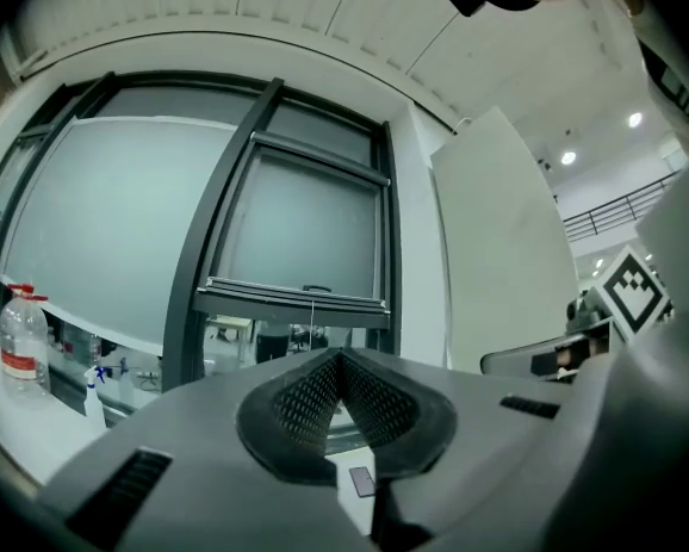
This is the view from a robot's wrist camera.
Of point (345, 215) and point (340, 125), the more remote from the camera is point (340, 125).
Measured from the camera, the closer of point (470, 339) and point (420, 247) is point (470, 339).
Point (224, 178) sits 60.0 cm from the camera.
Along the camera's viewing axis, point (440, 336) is 62.1 cm out.
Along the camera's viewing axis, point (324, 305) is 75.0 cm out.
